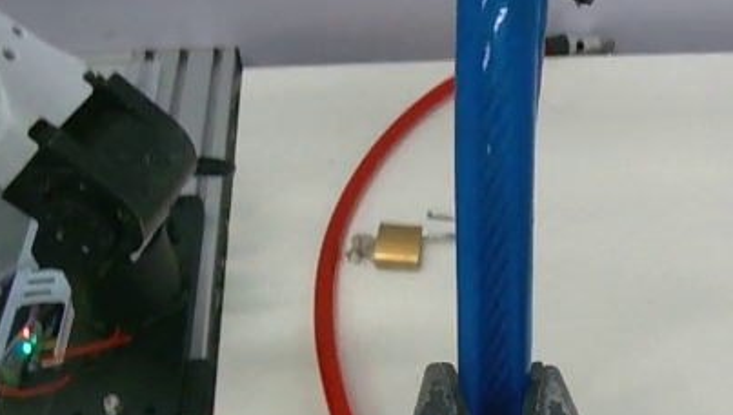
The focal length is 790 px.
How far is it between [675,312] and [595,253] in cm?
7.4

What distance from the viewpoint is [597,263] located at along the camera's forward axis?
548mm

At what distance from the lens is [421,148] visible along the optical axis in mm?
656

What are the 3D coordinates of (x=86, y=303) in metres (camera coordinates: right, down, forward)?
(-0.161, 0.058, 0.496)

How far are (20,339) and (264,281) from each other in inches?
5.81

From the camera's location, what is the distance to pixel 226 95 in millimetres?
721

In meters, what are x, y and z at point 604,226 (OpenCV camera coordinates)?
(0.180, 0.014, 0.576)

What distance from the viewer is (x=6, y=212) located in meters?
0.619

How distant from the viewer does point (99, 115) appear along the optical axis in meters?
0.444

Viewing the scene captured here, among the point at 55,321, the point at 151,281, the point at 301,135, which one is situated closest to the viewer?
the point at 151,281

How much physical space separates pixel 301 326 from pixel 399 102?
25.7cm

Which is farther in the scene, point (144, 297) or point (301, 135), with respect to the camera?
point (301, 135)

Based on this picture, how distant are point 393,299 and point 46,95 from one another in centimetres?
23.3

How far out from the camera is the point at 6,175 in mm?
430

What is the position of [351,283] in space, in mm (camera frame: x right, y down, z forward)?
(-8, 53, 549)

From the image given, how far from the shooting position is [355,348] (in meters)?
0.504

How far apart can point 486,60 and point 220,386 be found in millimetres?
406

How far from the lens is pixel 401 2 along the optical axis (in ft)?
2.462

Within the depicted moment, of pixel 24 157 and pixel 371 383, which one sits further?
pixel 371 383

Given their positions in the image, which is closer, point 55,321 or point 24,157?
point 24,157

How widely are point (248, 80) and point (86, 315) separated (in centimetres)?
29.6

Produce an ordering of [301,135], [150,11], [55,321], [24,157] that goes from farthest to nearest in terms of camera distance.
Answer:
[150,11]
[301,135]
[55,321]
[24,157]

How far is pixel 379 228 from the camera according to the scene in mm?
570
